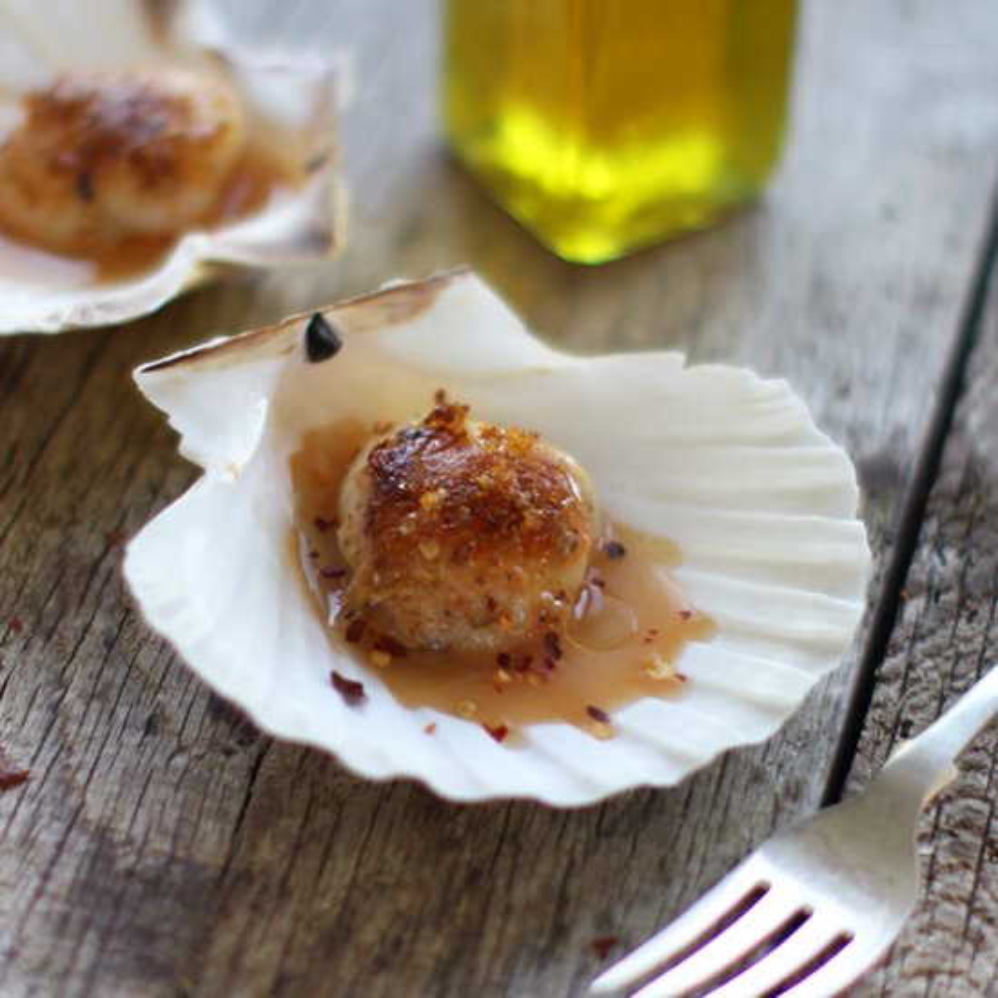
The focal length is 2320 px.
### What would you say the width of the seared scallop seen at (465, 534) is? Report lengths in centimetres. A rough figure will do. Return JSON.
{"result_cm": 4}

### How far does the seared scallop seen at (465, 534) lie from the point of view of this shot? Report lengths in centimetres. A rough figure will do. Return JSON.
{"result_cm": 35}

